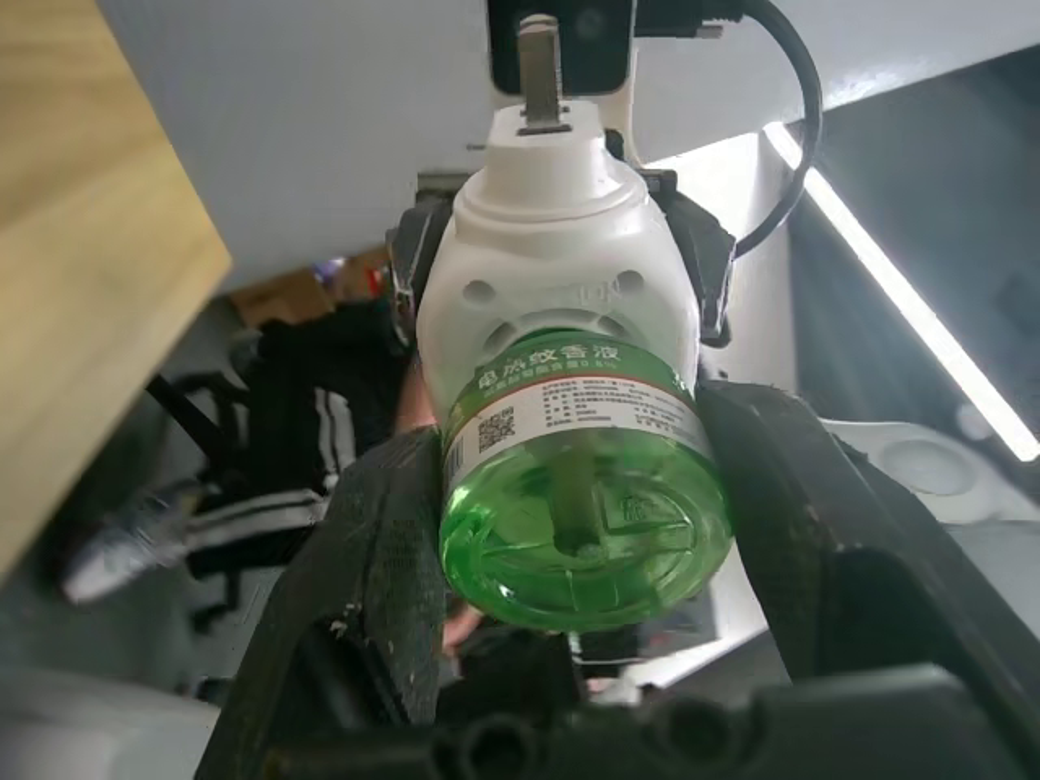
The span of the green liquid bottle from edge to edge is 0.04 meters.
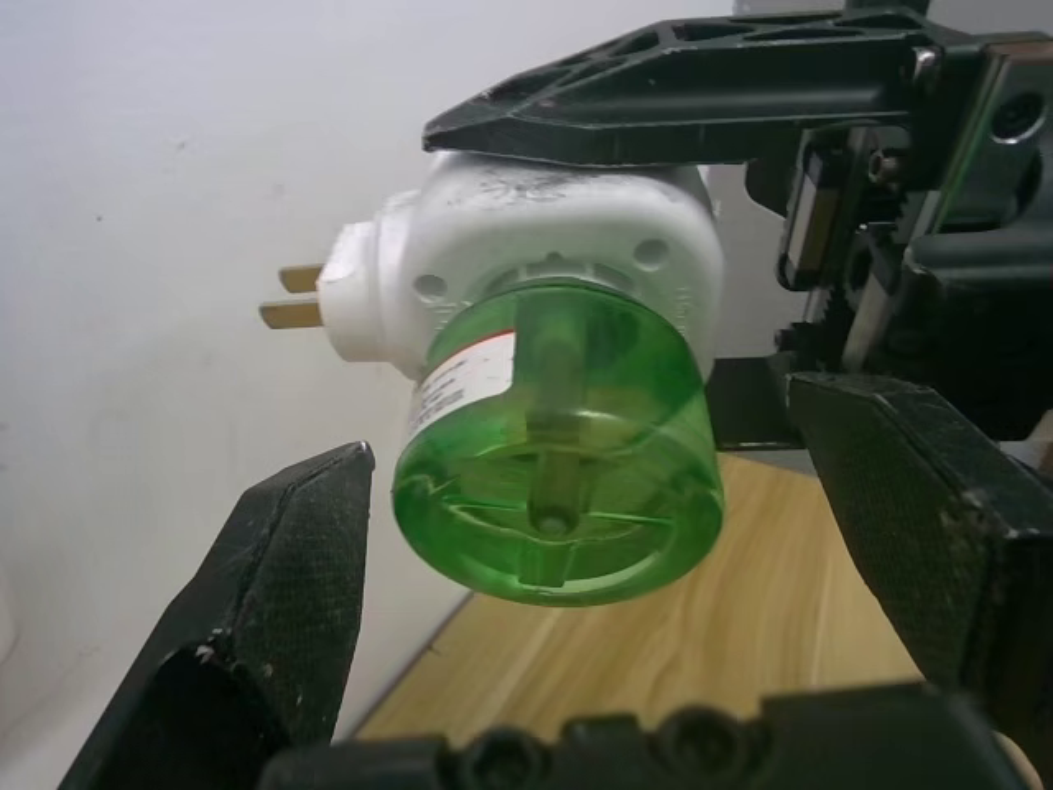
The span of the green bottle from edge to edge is 0.04 meters.
